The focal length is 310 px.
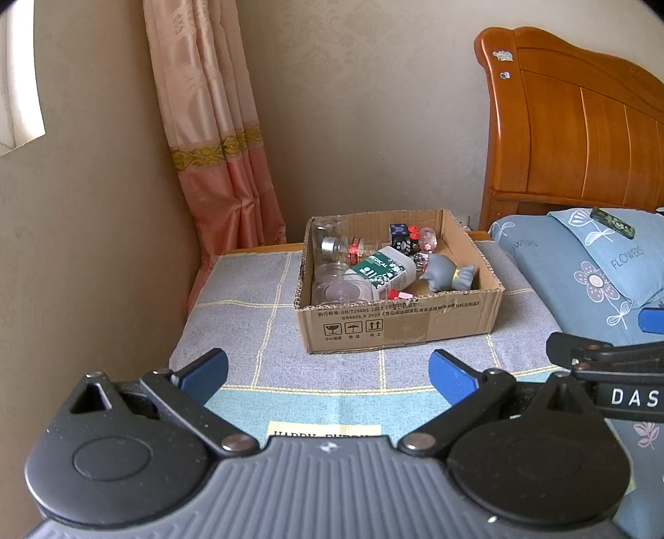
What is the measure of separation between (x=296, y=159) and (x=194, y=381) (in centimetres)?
98.1

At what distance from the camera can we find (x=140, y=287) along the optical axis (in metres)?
0.584

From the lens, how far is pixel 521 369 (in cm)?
31.7

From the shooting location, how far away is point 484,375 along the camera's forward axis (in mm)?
92

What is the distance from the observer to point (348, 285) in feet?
1.255

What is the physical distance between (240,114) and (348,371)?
2.155ft

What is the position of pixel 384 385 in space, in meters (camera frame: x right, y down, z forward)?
(0.064, 0.122, 0.333)

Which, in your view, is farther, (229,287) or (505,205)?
(505,205)

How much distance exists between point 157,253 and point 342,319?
529mm

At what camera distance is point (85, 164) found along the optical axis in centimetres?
40.5

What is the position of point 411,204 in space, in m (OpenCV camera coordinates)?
(0.292, -0.263, 1.050)

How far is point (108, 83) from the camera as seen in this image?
408 millimetres

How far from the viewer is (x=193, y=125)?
58.8 centimetres

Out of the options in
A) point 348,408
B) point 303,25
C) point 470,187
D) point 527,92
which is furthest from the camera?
point 470,187

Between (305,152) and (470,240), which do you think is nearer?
(470,240)

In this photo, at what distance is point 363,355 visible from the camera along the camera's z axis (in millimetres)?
370

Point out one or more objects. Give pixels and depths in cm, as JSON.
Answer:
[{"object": "white bottle", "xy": [386, 270], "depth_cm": 40.7}, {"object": "checked cloth", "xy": [249, 332], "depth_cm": 41.9}, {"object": "box", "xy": [399, 324], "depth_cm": 34.8}, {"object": "grey toy", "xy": [448, 276], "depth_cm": 39.5}]

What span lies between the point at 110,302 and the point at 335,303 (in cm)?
44.6
